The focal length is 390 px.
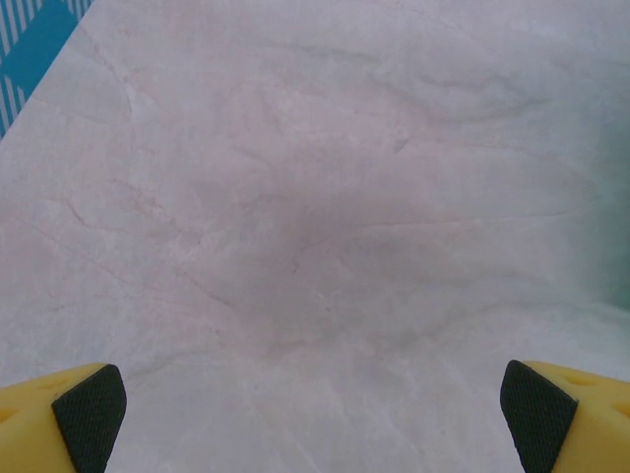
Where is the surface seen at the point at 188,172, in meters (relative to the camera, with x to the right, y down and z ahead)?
(-0.072, -0.038, 0.229)

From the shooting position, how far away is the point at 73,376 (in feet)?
0.27

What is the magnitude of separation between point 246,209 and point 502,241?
0.13 m

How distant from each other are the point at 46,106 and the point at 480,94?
0.927ft

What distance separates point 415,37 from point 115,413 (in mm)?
251

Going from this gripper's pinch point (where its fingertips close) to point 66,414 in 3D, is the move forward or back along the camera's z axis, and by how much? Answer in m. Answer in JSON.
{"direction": "back", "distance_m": 0.020}

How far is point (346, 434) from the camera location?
17.0cm

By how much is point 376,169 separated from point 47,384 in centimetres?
17.5

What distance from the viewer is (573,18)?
0.23 m

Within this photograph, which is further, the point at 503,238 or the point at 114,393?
the point at 503,238

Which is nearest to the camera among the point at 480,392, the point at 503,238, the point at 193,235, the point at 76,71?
the point at 480,392

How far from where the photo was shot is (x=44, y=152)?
249 mm

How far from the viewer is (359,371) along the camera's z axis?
17.8 cm

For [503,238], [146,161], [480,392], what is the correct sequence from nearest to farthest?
[480,392]
[503,238]
[146,161]

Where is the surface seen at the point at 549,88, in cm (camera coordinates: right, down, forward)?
(13.6, -8.4, 21.6)

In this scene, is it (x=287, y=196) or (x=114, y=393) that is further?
(x=287, y=196)

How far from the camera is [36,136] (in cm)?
25.5

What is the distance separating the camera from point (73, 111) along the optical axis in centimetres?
25.8

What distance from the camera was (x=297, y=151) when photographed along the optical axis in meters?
0.22

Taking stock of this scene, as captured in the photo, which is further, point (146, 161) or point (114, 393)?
point (146, 161)

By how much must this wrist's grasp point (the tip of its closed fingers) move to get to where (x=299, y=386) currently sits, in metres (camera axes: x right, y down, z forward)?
(-0.005, 0.034, 0.087)

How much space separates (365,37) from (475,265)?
0.16m

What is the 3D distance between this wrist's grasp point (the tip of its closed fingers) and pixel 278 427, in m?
0.10

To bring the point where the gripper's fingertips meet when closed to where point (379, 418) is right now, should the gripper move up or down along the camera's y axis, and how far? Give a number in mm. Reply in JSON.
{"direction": "down", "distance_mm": 45}

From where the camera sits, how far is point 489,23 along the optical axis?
0.24 meters

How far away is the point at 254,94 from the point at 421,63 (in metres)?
0.10

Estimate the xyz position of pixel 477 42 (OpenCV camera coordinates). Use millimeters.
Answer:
(103, -119, 233)
